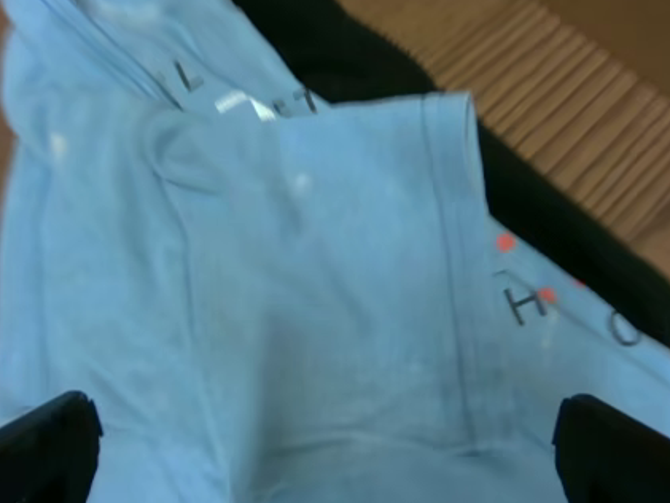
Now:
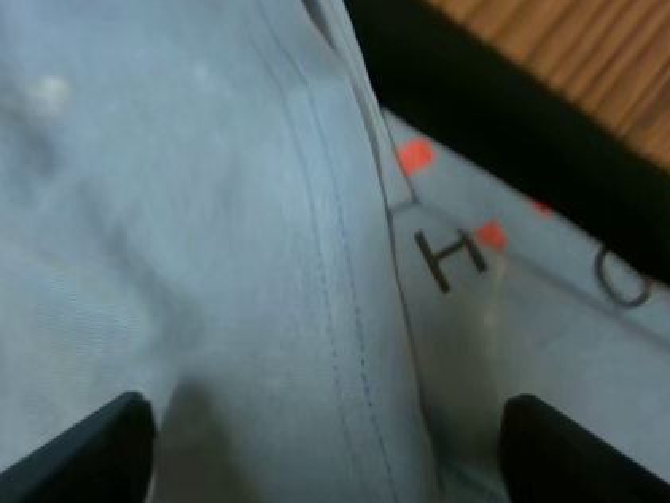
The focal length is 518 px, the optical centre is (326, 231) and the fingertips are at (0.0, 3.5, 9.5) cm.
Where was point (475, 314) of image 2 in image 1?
[538, 340]
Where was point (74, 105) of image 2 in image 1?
[314, 193]
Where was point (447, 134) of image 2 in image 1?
[525, 233]
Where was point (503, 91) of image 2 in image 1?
[554, 208]
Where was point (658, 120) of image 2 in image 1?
[651, 235]
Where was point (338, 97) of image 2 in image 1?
[473, 210]
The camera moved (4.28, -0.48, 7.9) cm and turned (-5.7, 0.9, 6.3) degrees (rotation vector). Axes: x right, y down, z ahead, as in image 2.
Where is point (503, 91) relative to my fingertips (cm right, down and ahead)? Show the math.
In image 1: (554, 208)
Lens distortion: small
Without the rotation = (554, 208) rotated by (5.7, -0.9, -6.3) degrees = (540, 132)
Disparity in y = 132 - 91 = 41 px
Pixels from centre = 132 - 231 = -99 px
Depth = (focal length * move down - pixels from centre * move ahead) / disparity = (518 * (-0.48) - (-99) * 7.9) / 41 = (-248.64 - (-782.1)) / 41 = 533.46 / 41 = 13.0 cm
Right of the camera = (x - centre x) * depth / focal length = (503 - 326) * 13.0 / 518 = 4.4 cm
Down from the camera = (y - centre y) * depth / focal length = (91 - 231) * 13.0 / 518 = -3.5 cm
From the fingertips = (right, down, depth) - fingertips = (4.4, -3.5, 13.0) - (0.0, 3.5, 9.5) = (4.4, -7.0, 3.5) cm
Is that point where the fingertips would close? no
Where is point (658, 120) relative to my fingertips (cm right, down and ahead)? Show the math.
In image 1: (651, 235)
Lens distortion: small
Without the rotation = (651, 235) rotated by (5.7, -0.9, -6.3) degrees = (638, 148)
Disparity in y = 148 - 120 = 28 px
Pixels from centre = 148 - 231 = -83 px
Depth = (focal length * move down - pixels from centre * move ahead) / disparity = (518 * (-0.48) - (-83) * 7.9) / 28 = (-248.64 - (-655.7)) / 28 = 407.06 / 28 = 14.5 cm
Right of the camera = (x - centre x) * depth / focal length = (658 - 326) * 14.5 / 518 = 9.3 cm
Down from the camera = (y - centre y) * depth / focal length = (120 - 231) * 14.5 / 518 = -3.1 cm
From the fingertips = (right, down, depth) - fingertips = (9.3, -3.1, 14.5) - (0.0, 3.5, 9.5) = (9.3, -6.6, 5.0) cm
Is that point where the fingertips would close? no
